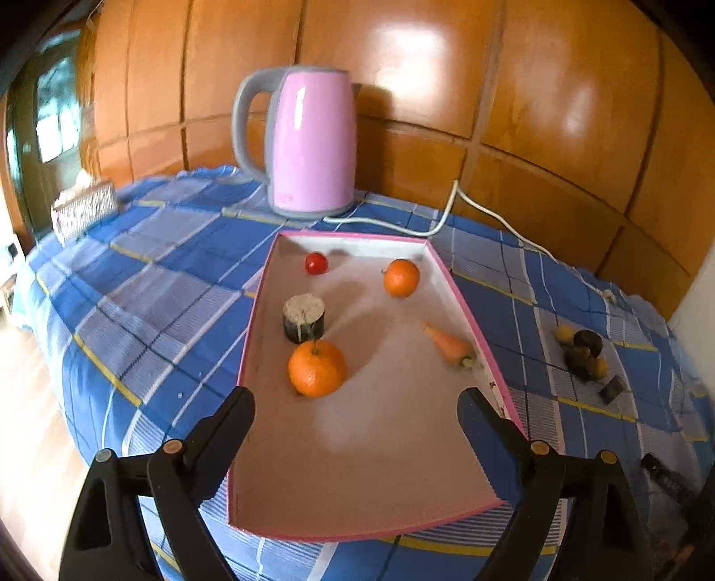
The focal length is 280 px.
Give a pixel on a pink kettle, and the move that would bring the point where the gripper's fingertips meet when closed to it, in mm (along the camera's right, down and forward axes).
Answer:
[308,143], offset (-65, -271, 200)

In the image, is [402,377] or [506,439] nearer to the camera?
[506,439]

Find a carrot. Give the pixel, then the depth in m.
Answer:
(449, 345), 0.225 m

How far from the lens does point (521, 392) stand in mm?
219

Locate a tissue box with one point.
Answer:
(82, 208)

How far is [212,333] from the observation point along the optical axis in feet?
0.741

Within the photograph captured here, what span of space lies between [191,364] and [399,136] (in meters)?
0.513

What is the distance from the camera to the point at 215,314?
0.244 meters

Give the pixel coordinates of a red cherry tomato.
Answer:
(317, 263)

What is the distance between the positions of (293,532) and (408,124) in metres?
0.600

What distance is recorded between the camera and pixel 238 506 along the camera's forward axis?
122 millimetres

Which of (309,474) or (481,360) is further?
(481,360)

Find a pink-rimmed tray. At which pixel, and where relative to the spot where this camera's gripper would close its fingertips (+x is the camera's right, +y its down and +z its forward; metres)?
(464, 308), offset (0.104, -0.037, 0.115)

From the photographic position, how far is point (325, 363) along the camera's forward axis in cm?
17.7

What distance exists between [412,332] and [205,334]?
0.191 meters

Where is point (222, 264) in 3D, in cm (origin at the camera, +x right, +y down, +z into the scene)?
(-16.2, -5.7, 30.6)

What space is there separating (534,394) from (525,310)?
13.7 cm

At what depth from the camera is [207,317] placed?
0.784ft

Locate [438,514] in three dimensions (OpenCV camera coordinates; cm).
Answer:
(5.3, 13.0, 13.5)

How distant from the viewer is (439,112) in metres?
0.397

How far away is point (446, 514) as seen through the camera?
0.440 ft

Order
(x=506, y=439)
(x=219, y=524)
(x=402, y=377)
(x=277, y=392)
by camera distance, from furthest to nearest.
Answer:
1. (x=402, y=377)
2. (x=277, y=392)
3. (x=219, y=524)
4. (x=506, y=439)
